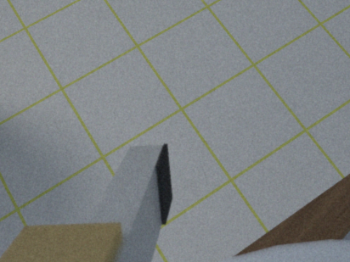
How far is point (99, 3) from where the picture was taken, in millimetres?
284 mm
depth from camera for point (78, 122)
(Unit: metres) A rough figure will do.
0.26 m
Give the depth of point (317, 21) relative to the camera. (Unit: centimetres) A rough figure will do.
26 cm
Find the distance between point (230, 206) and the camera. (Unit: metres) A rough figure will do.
0.23 m
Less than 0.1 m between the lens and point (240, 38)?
Nope
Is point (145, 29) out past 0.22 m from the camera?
Yep
